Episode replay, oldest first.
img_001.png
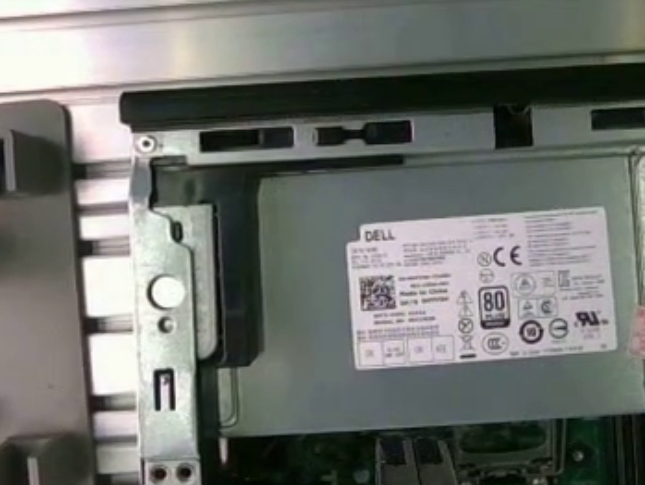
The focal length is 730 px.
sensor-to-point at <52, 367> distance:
38 centimeters
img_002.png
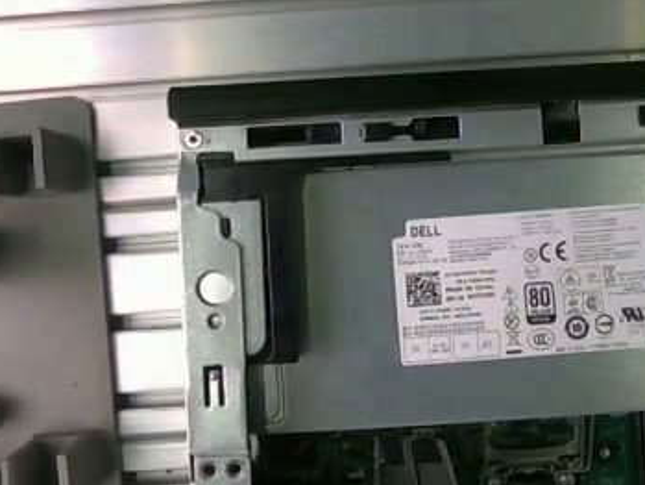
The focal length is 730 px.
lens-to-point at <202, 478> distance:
21 centimeters
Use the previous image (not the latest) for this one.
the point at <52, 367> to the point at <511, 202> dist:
26 centimeters
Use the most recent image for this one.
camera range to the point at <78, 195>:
37 centimeters
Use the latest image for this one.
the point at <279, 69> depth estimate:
37 centimeters
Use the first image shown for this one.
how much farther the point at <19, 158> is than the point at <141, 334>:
14 centimeters
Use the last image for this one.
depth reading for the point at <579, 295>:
21 centimeters
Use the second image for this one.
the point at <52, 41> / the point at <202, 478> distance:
26 centimeters
